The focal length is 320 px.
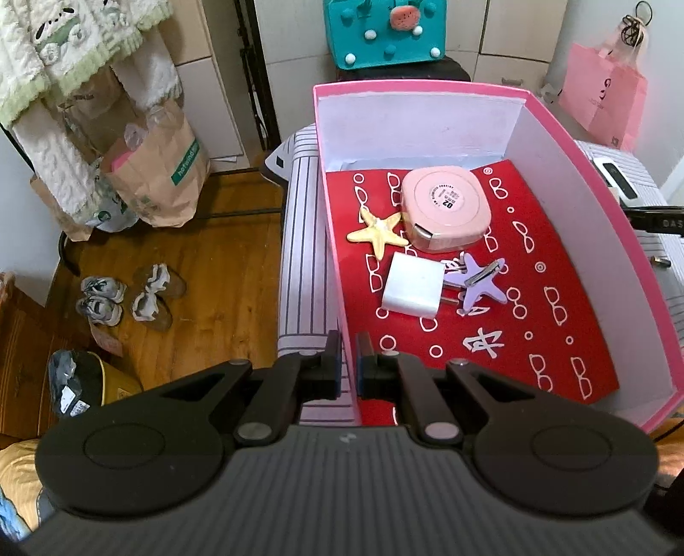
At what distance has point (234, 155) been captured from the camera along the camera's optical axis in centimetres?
117.7

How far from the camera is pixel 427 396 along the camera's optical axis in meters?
0.073

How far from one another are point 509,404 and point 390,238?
0.200 m

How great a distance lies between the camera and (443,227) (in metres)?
0.238

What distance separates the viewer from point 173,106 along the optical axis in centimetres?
81.0

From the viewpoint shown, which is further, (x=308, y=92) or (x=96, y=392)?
(x=308, y=92)

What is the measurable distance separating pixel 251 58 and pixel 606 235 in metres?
1.169

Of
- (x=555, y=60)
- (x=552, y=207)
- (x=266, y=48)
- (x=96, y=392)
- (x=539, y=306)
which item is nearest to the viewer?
(x=539, y=306)

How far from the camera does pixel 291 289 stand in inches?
10.03

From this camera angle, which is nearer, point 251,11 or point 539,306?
point 539,306

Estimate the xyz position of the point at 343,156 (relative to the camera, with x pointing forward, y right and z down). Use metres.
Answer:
(0.291, -0.003, -0.103)

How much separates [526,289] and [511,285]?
0.045 ft

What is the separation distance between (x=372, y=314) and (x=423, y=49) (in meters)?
0.759

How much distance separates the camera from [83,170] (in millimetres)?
539

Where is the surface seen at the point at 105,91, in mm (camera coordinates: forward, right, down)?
(728, -818, -590)

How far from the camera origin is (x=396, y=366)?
10.1 cm

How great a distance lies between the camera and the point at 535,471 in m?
0.041

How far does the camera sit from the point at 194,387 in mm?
74

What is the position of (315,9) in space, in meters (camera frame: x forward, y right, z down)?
(0.657, -0.084, -0.692)

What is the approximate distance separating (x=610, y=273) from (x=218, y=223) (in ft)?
3.867

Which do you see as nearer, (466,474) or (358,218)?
(466,474)

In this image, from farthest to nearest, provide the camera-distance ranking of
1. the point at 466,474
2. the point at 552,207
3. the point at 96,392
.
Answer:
the point at 96,392, the point at 552,207, the point at 466,474

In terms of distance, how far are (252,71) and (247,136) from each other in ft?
0.916
